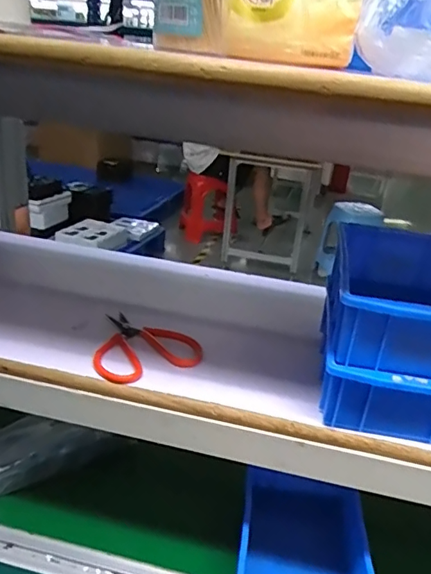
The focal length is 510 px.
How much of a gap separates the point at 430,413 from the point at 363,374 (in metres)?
0.07

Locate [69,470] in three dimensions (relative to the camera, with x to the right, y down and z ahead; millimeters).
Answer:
(-183, 232, 638)

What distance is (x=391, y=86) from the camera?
0.27 metres

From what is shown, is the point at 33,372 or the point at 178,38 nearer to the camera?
the point at 178,38

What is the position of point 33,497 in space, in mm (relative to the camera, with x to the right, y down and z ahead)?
(-221, 256, 615)

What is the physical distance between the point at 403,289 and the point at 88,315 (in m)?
0.35

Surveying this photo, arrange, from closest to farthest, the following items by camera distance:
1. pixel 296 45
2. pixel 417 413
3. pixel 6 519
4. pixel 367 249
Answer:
1. pixel 296 45
2. pixel 417 413
3. pixel 367 249
4. pixel 6 519

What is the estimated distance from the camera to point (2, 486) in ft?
1.97

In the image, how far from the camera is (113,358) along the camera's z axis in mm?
479

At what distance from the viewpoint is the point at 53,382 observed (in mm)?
466

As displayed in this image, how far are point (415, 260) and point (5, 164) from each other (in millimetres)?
602

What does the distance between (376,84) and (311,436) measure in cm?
27.7

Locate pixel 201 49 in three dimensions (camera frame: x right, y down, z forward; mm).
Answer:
(-8, -143, 321)

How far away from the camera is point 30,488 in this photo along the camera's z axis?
61.9 centimetres

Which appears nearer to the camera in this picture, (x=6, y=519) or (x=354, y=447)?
(x=354, y=447)

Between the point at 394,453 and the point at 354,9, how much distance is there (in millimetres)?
331

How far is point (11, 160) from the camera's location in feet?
2.59

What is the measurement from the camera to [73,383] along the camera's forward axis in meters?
0.46

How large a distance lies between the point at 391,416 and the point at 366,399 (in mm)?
28

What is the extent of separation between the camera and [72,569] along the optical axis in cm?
53.7

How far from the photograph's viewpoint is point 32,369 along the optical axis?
470mm

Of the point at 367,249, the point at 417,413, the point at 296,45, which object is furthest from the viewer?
the point at 367,249

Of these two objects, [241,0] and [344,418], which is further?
[344,418]
